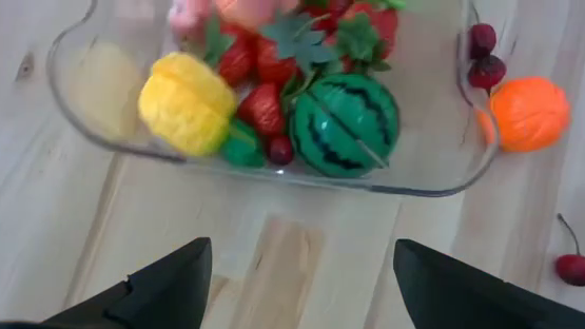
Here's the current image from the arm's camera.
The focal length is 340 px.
the yellow fruit observed depth = 17.7 centimetres
estimated width of the yellow fruit = 4.9 centimetres
the yellow fruit located at (184, 102) → the striped melon located at (343, 124) length = 8.3 centimetres
lens-to-striped melon distance = 17.8 centimetres
